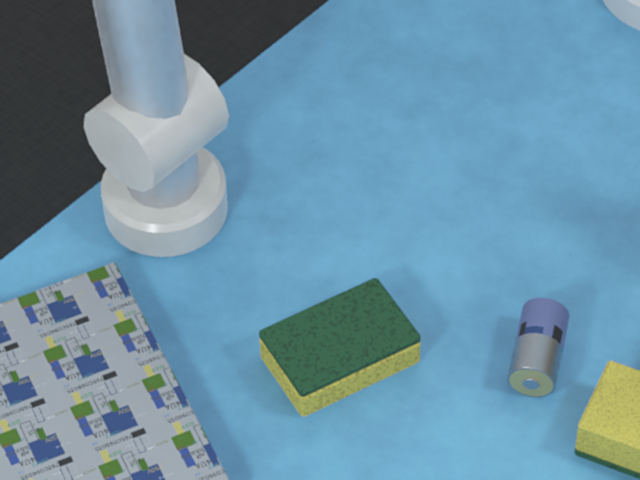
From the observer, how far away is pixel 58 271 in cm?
151.5

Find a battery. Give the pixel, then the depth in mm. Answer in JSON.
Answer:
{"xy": [538, 347], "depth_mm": 1426}

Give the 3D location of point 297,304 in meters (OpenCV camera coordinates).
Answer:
(-0.016, 0.045, 1.493)

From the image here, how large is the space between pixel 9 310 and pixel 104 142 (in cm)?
13.3

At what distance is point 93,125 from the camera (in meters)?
1.458

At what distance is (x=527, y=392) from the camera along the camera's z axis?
143.6 centimetres

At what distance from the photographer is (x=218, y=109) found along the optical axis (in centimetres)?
146.4

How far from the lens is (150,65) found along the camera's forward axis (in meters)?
1.401

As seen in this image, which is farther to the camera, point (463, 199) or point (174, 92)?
point (463, 199)

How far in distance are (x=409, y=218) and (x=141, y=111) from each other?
0.745 ft

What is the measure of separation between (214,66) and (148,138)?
128.1 cm

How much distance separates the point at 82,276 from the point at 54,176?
3.689ft

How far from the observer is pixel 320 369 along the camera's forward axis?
4.660 feet

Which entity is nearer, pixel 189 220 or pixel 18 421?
pixel 18 421

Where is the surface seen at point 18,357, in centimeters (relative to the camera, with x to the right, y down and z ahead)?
(-20.4, 7.9, 143.6)

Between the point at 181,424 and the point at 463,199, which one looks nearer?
the point at 181,424

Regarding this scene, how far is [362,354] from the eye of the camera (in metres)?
1.428

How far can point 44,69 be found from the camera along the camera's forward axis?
270.3 cm
